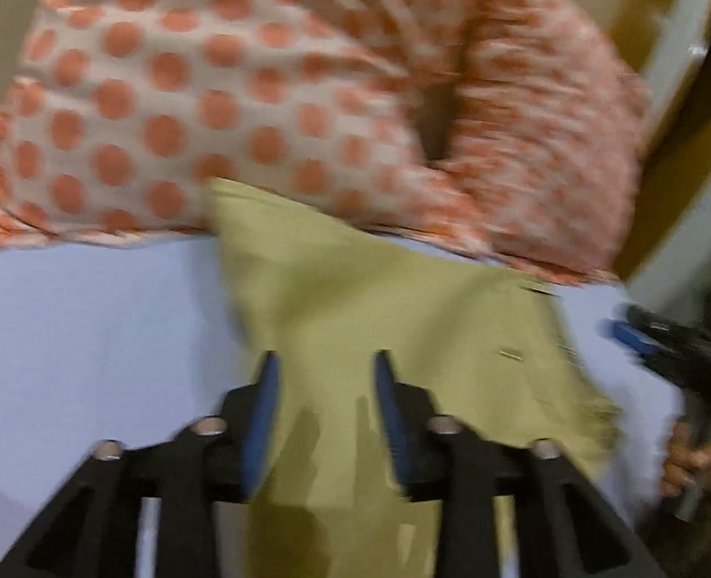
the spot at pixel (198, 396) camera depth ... 171 mm
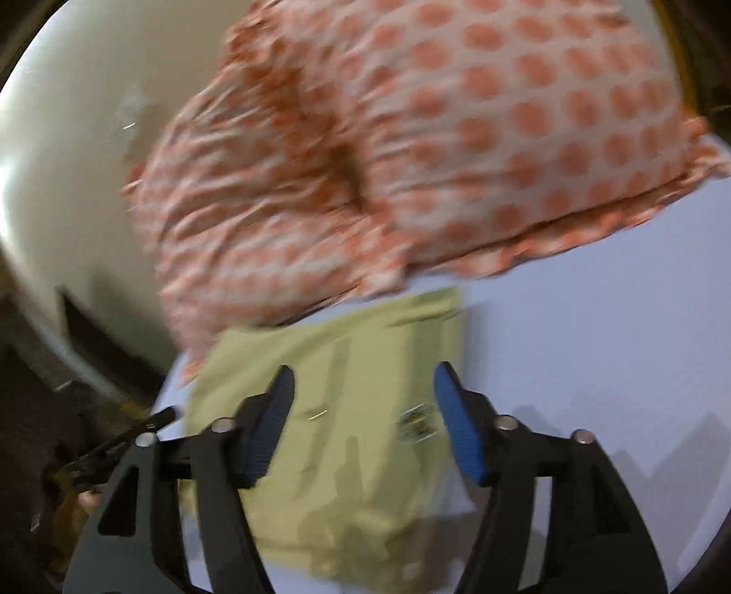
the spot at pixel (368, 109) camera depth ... 197 mm
